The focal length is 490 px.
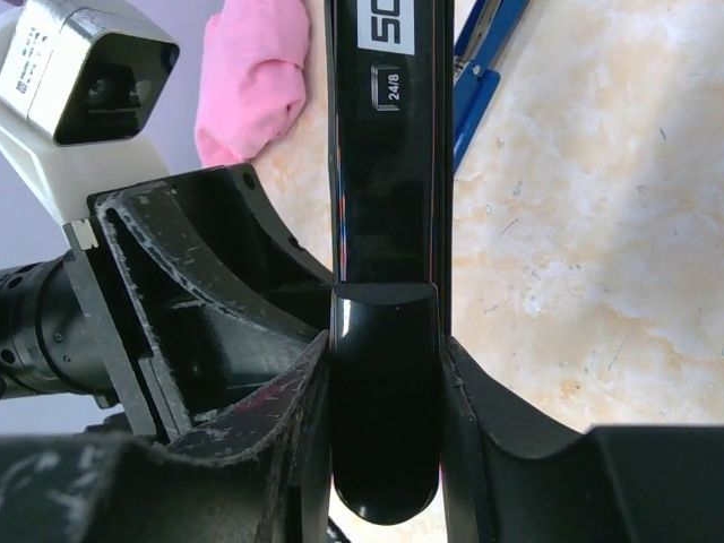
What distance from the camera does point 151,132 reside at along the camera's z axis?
677 millimetres

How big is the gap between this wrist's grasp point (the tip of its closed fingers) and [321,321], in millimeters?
54

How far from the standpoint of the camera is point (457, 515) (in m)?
0.10

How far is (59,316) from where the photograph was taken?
0.609 feet

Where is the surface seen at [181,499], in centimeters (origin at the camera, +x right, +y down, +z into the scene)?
(-1.7, 2.1, 4.7)

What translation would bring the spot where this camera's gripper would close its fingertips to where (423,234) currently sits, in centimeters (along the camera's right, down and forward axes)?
(0.6, -3.1, -2.8)

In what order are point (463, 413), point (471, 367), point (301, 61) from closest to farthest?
1. point (463, 413)
2. point (471, 367)
3. point (301, 61)

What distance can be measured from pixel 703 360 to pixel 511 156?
16.9 centimetres

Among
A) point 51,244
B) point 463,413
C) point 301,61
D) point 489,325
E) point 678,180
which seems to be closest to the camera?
point 463,413

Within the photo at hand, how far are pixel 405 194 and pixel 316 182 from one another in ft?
1.25

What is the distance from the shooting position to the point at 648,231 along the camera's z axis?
9.92 inches

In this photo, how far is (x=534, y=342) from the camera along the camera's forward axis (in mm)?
297

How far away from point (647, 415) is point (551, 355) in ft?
0.20

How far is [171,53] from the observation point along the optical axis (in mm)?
181

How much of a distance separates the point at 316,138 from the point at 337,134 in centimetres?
39.5

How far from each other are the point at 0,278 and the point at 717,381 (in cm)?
32.1

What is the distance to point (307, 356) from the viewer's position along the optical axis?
120 mm

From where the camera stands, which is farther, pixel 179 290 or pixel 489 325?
pixel 489 325

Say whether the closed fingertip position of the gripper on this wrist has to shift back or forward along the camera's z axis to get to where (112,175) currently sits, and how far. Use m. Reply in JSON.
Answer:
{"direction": "forward", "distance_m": 0.035}

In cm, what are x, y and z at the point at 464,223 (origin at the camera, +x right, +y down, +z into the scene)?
(7.4, -3.5, 34.8)

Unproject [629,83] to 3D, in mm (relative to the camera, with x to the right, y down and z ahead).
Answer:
(154, -108, 268)

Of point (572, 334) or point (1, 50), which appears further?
point (572, 334)

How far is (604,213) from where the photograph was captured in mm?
271

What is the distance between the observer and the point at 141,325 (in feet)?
0.51

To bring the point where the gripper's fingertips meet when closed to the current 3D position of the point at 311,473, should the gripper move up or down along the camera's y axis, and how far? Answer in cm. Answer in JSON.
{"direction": "down", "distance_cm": 1.9}

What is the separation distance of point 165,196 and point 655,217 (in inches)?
9.36

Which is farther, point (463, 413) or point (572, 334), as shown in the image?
point (572, 334)
